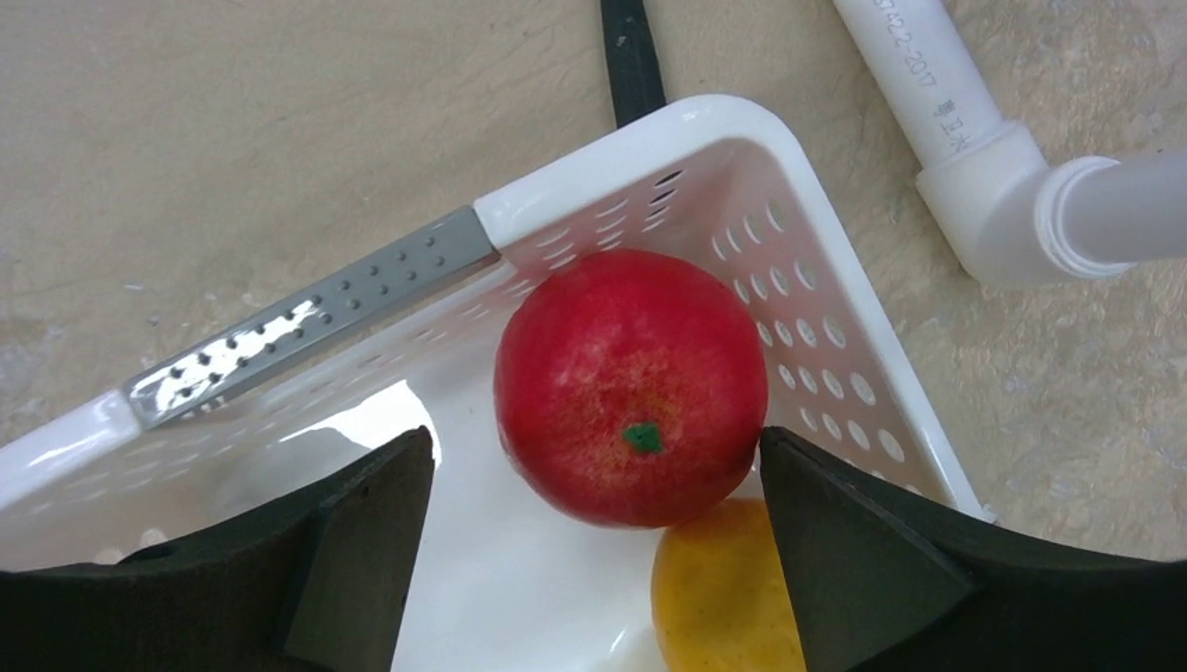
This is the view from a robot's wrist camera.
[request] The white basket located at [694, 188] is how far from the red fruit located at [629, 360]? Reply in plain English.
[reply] Best guess: 5.0 cm.
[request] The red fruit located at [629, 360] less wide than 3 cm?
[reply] nope
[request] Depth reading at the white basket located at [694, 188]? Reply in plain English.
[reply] Roughly 15.4 cm.
